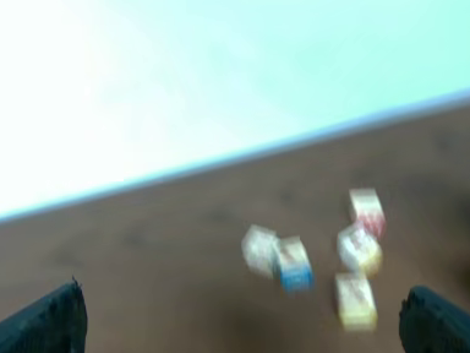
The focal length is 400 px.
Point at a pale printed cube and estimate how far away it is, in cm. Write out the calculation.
Position in the image: (354, 288)
Edges: (338, 301), (373, 301)
Size in the image = 373 − 338 = 35 px
Physical size ≈ 3.3 cm
Distance from the camera = focal length × physical size ÷ size in the image = 400 × 3.3 ÷ 35 = 37.7 cm
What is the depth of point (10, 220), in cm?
55.8
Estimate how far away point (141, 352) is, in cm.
39.1
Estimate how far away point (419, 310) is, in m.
0.087
